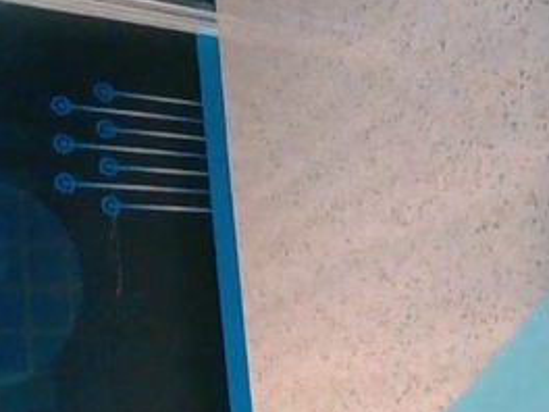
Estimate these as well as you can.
Q1. Identify whichever of the spot at (x=288, y=169) and the spot at (x=471, y=300) lies farther from the camera.
A1. The spot at (x=288, y=169).

Q2. What's the straight distance from the spot at (x=471, y=300) over to the spot at (x=125, y=30) (m)? A rough figure will do.
A2. About 0.50 m.

Q3. Depth of the spot at (x=125, y=30) from the viewer (m)? A rough figure will do.
A3. About 0.82 m.

Q4. Can you tell me which is farther away, the spot at (x=389, y=309) or the spot at (x=221, y=94)?
A4. The spot at (x=221, y=94).

